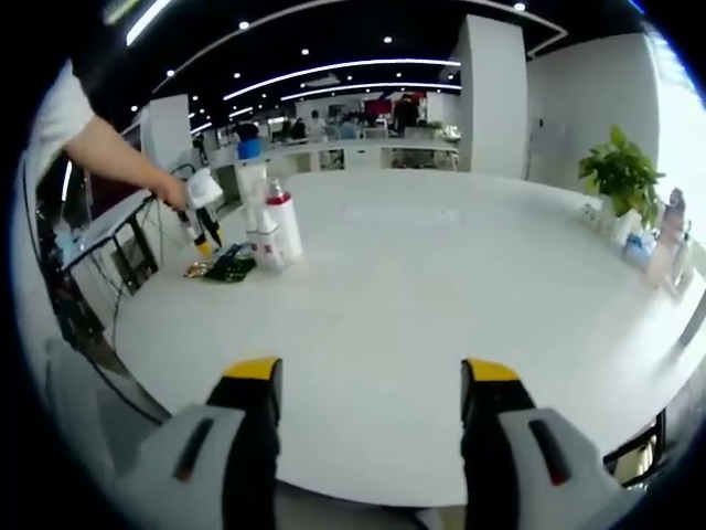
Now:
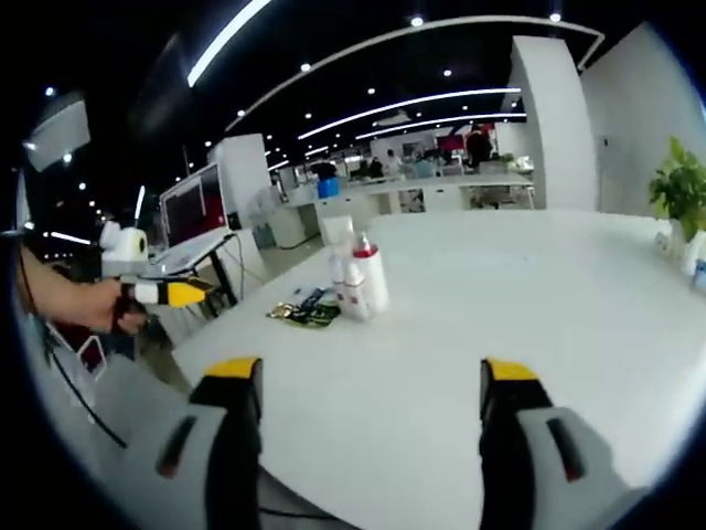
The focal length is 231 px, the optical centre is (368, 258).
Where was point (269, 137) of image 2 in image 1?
[195, 98]
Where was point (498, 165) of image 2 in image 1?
[424, 131]
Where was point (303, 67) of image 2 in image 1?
[242, 25]
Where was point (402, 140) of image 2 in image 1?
[328, 102]
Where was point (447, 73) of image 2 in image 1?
[387, 40]
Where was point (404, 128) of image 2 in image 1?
[332, 91]
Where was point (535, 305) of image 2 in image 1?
[454, 254]
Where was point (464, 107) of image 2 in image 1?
[398, 74]
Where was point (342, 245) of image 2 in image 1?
[255, 193]
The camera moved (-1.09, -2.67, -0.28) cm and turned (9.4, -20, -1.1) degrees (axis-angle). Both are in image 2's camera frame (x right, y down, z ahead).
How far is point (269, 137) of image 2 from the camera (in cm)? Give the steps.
Same point in image 1: (195, 98)
Lens distortion: too large to triangulate
Depth by eye ≈ 456.4 cm
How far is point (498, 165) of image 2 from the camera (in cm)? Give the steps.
Same point in image 1: (424, 131)
Lens distortion: too large to triangulate
Depth by eye ≈ 289.5 cm
